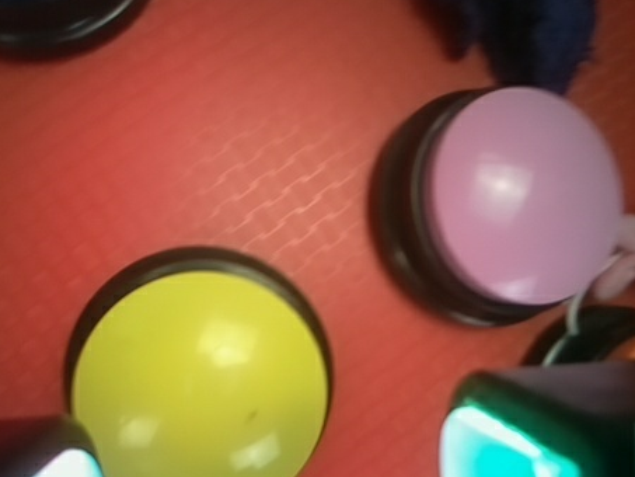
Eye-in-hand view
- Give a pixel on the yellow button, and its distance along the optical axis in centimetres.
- <198, 390>, 12.1cm
